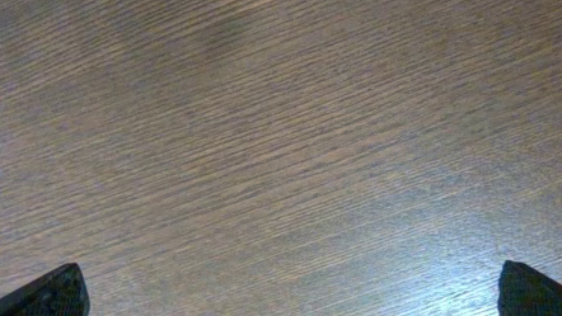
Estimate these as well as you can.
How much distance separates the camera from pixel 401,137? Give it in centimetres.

21.1 cm.

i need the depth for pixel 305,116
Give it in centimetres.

21.1 cm.

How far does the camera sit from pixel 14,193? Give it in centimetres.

21.8 cm.

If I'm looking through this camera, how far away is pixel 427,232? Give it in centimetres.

21.4 cm.

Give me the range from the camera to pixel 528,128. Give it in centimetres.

20.9 cm.

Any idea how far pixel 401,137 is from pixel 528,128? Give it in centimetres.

6.6 cm.

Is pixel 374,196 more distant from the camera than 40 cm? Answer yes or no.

No.

